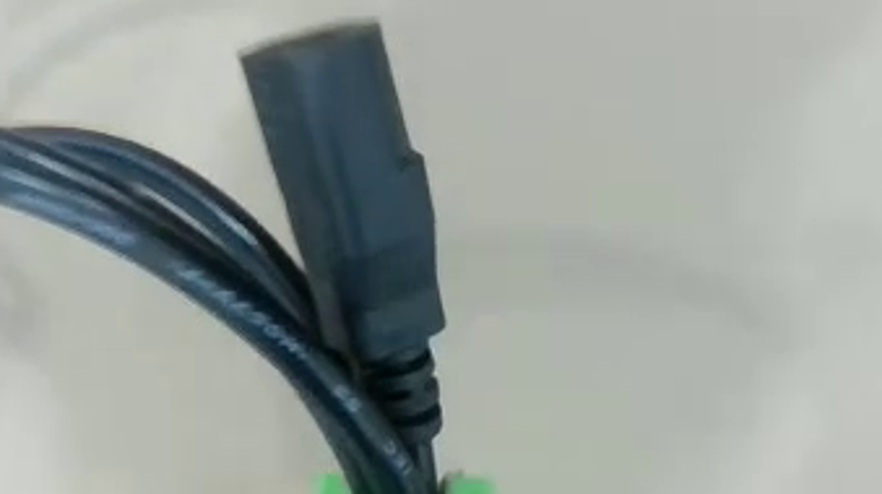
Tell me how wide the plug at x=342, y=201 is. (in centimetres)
1.7 cm
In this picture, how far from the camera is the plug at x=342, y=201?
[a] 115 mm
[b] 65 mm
[a] 115 mm
